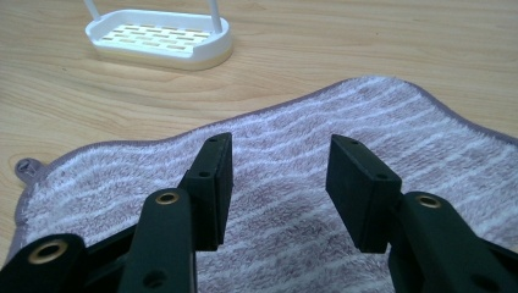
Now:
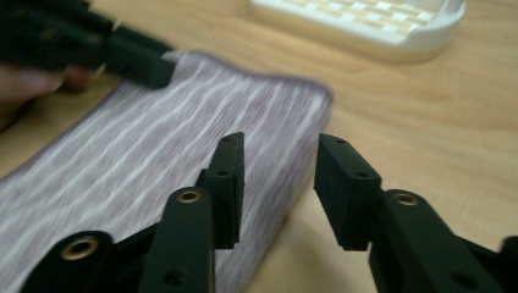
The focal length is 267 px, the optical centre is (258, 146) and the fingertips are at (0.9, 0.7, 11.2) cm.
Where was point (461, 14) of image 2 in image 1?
[224, 32]
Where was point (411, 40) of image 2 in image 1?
[195, 53]
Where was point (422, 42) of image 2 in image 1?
[203, 53]
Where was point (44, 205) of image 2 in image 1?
out of view
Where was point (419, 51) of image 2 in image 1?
[206, 60]
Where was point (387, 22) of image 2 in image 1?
[188, 44]
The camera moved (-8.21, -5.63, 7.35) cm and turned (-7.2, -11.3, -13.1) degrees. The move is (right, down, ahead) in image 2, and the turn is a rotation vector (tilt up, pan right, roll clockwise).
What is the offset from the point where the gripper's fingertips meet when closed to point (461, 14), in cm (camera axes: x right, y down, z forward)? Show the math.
Same point in image 1: (224, 32)
Lens distortion: small
Without the rotation = (224, 32) rotated by (7.2, 11.3, 13.1) degrees = (309, -10)
Disparity in x = 309 - 461 = -152 px
Pixels from centre = 309 - 258 = 51 px
Depth = (focal length * move right - pixels from centre * move ahead) / disparity = (267 * (-8.21) - 51 * 7.35) / (-152) = (-2192.07 - 374.85) / (-152) = -2566.92 / (-152) = 16.9 cm
Right of the camera ~ 13.0 cm
Down from the camera ~ -8.4 cm
Offset = (right, down, depth) - fingertips = (13.0, -8.4, 16.9) - (0.9, 0.7, 11.2) = (12.1, -9.1, 5.7) cm
Is that point where the fingertips would close? no
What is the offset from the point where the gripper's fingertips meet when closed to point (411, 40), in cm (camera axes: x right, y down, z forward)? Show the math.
Same point in image 1: (195, 53)
Lens distortion: small
Without the rotation = (195, 53) rotated by (7.2, 11.3, 13.1) degrees = (274, 9)
Disparity in x = 274 - 411 = -137 px
Pixels from centre = 274 - 258 = 16 px
Depth = (focal length * move right - pixels from centre * move ahead) / disparity = (267 * (-8.21) - 16 * 7.35) / (-137) = (-2192.07 - 117.6) / (-137) = -2309.67 / (-137) = 16.9 cm
Right of the camera = (x - centre x) * depth / focal length = (411 - 258) * 16.9 / 267 = 9.7 cm
Down from the camera = (y - centre y) * depth / focal length = (40 - 146) * 16.9 / 267 = -6.7 cm
Offset = (right, down, depth) - fingertips = (9.7, -6.7, 16.9) - (0.9, 0.7, 11.2) = (8.8, -7.4, 5.7) cm
Is that point where the fingertips would close? no
